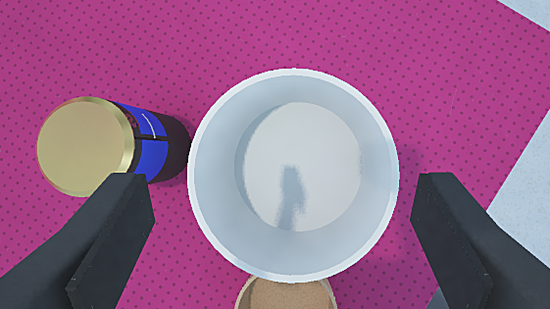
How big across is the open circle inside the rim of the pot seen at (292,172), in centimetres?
12.8
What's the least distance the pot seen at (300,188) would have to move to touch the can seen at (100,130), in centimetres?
3.6
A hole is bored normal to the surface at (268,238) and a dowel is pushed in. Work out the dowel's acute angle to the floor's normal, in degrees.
88
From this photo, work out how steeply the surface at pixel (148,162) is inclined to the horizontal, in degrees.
90
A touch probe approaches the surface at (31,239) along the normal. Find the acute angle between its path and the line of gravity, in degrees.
0
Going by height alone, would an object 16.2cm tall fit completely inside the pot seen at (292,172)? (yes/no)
no
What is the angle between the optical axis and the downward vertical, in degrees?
6
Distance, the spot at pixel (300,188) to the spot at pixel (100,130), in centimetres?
17.8
